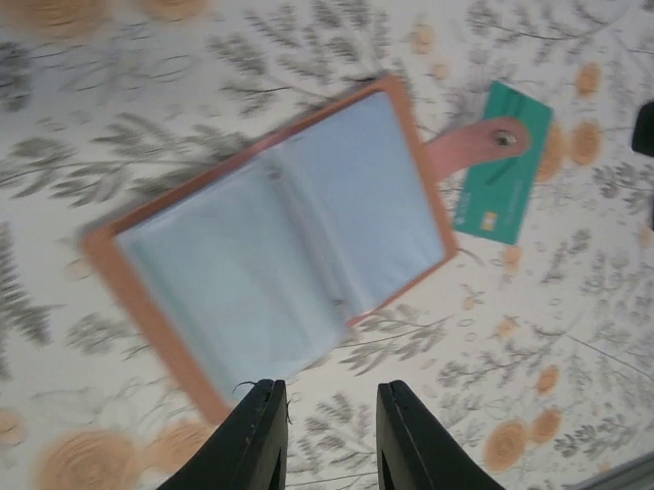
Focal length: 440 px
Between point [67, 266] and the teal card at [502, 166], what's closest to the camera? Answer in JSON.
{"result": "point [67, 266]"}

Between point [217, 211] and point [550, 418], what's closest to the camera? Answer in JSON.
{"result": "point [217, 211]"}

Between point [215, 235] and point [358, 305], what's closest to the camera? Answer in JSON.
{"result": "point [215, 235]"}

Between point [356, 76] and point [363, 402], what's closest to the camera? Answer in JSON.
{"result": "point [356, 76]"}

